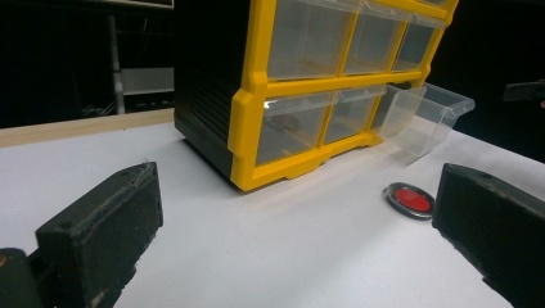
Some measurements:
[request] How far away from the viewer does the spot at (135, 75) sit, in centimeters? Reply in plain English.
[reply] Maybe 136.4 cm.
[request] the spot at (417, 293) vs the spot at (392, 107), which is further away
Reply in plain English.
[reply] The spot at (392, 107) is farther.
[request] Depth of the spot at (514, 257) from the viewer, in centimeters? Reply in plain English.
[reply] Maybe 6.6 cm.
[request] What's the distance from my viewpoint to the spot at (211, 263), in centimeters? Reply in plain English.
[reply] About 22.5 cm from the camera.
[request] Which is the far one, the spot at (530, 167) or the spot at (108, 293)? Reply in plain English.
[reply] I think the spot at (530, 167).
[request] Give an estimate of the distance between the spot at (392, 107) and the spot at (108, 293). Report lengths in centimeters. Reply in plain English.
[reply] My estimate is 42.4 cm.
[request] If I drew a straight line from the spot at (530, 167) to the spot at (514, 257), how long would it be, in centimeters? Reply in plain English.
[reply] I'd say 59.1 cm.
